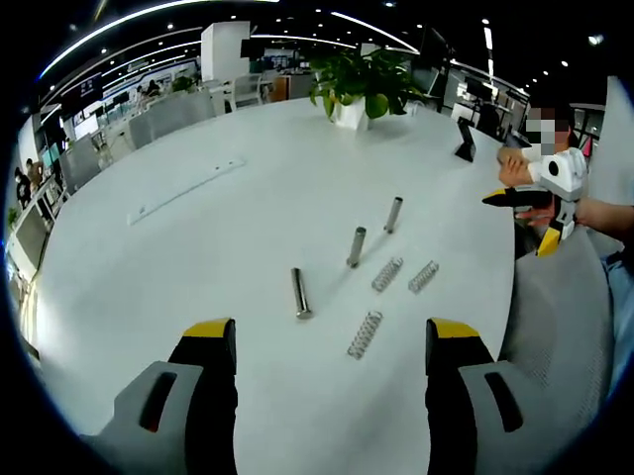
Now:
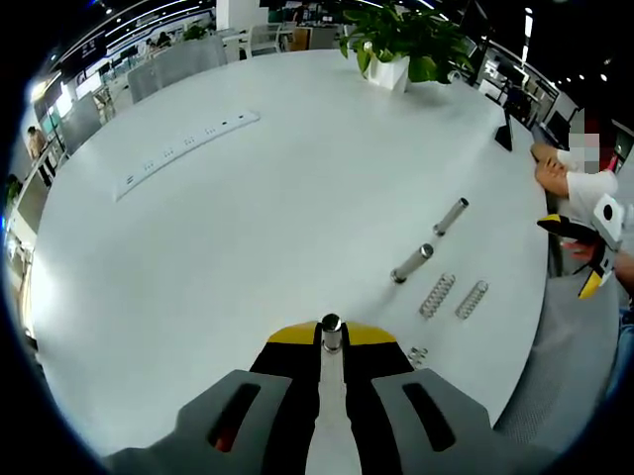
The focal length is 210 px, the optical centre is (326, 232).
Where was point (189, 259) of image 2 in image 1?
[193, 261]
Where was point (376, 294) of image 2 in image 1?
[333, 275]
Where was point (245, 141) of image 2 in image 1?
[234, 180]
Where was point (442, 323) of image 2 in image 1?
[395, 294]
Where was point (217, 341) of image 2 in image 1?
[211, 315]
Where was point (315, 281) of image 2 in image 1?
[286, 268]
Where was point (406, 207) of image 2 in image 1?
[358, 215]
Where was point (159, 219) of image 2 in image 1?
[169, 236]
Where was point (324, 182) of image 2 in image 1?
[293, 205]
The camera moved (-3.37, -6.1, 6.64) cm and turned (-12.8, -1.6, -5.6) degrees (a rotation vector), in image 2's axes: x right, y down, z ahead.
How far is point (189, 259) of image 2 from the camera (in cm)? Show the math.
Match in image 1: (193, 261)
Lens distortion: too large to triangulate
Depth ≈ 18.1 cm
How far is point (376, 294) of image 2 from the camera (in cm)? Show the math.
Match in image 1: (333, 275)
Lens distortion: small
With the camera's turn undone = (333, 275) rotated by (12.8, 1.6, 5.6) degrees = (337, 228)
Parallax in y = 228 − 294 = -66 px
Pixels from centre = 228 − 232 = -4 px
Depth = (focal length × move down − pixels from centre × move ahead) ÷ parallax = (210 × (-6.1) − (-4) × 6.64) ÷ (-66) = (-1281 − (-26.56)) ÷ (-66) = -1254.44 ÷ (-66) = 19.0 cm
